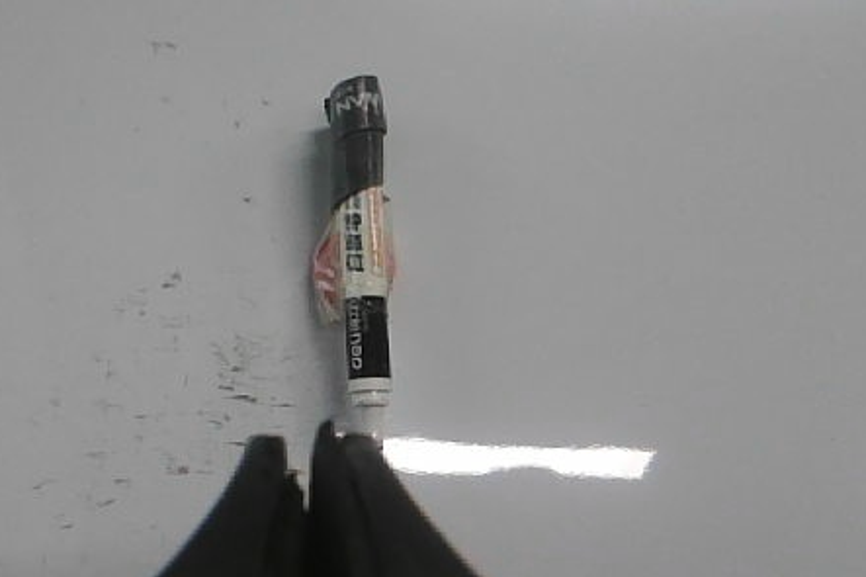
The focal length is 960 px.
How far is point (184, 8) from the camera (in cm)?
36.9
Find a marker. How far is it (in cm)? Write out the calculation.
Position in the image: (356, 249)
Endpoints: (315, 257), (391, 257)
Size in the image = 391 - 315 = 76 px
True size ≈ 2.8 cm
Distance = focal length * true size / size in the image = 960 * 2.8 / 76 = 35.4 cm
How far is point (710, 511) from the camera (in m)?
0.338
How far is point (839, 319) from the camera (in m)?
0.354
